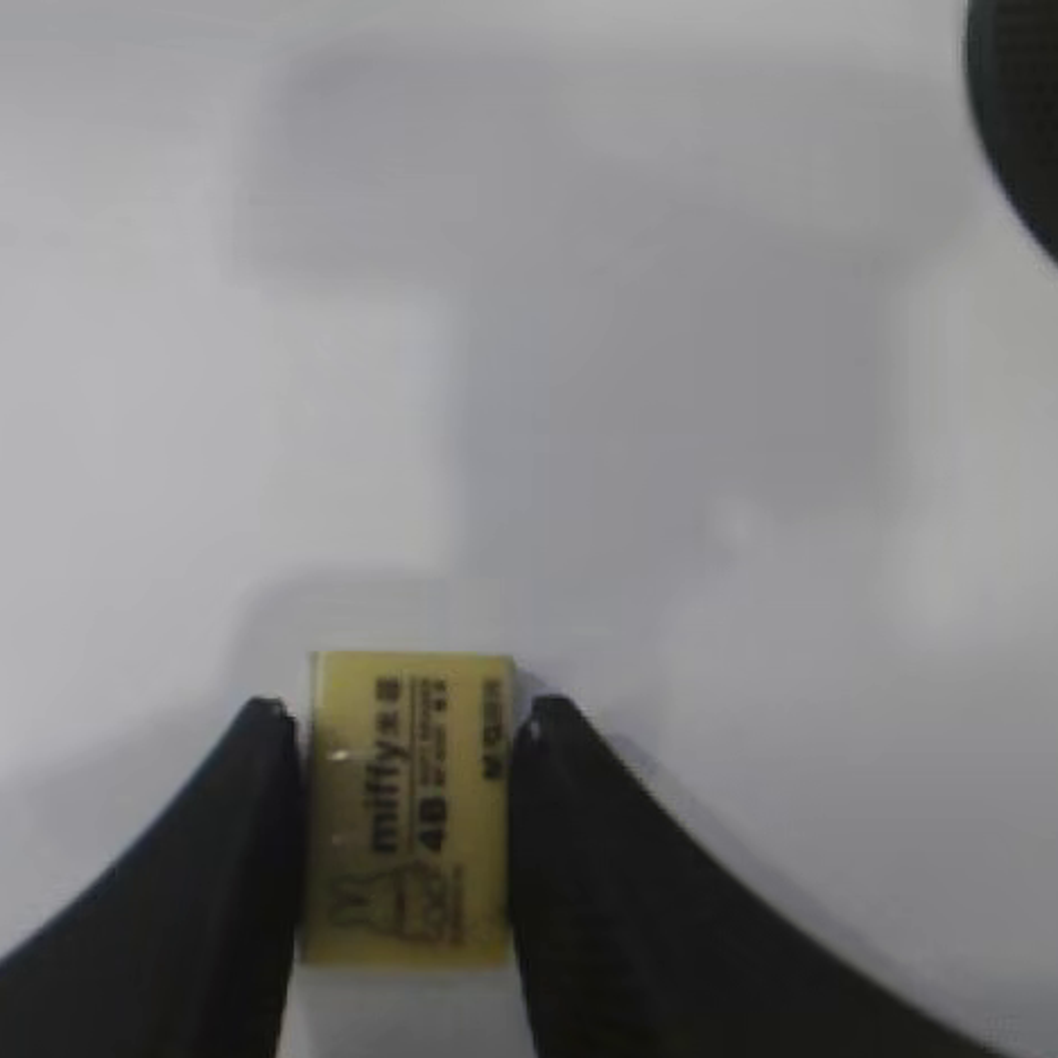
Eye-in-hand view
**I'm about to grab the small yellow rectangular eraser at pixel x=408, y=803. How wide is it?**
2 cm

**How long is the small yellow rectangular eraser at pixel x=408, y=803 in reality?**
3 cm

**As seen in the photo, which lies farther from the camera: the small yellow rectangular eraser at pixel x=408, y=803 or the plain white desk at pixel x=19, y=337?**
The plain white desk

